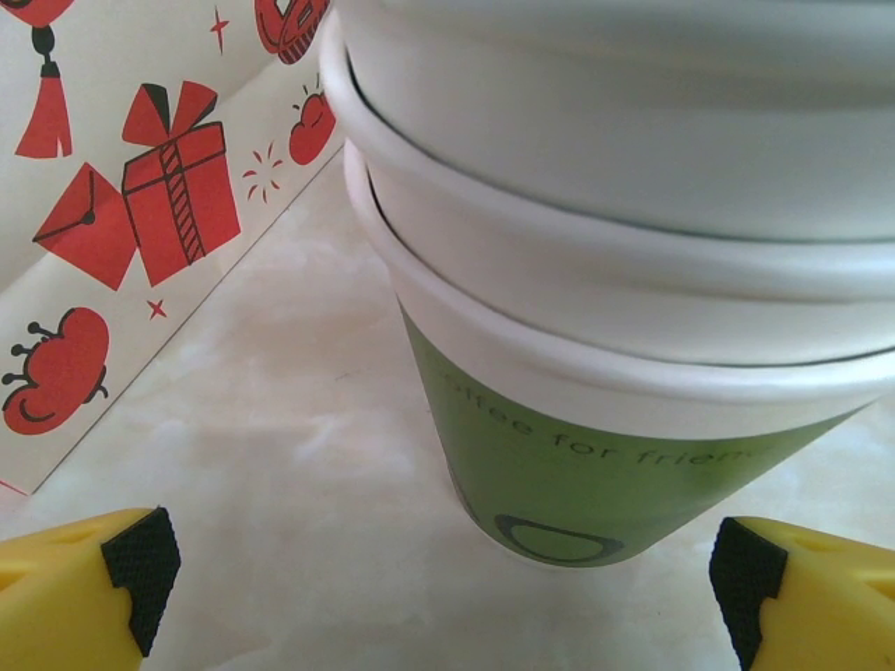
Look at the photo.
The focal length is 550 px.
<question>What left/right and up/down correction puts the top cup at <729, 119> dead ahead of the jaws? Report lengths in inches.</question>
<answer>0.8 inches to the right / 2.7 inches up.</answer>
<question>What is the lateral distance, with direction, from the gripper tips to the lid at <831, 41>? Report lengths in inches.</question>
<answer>1.0 inches to the right.</answer>
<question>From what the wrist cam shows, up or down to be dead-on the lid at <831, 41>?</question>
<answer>Up.</answer>
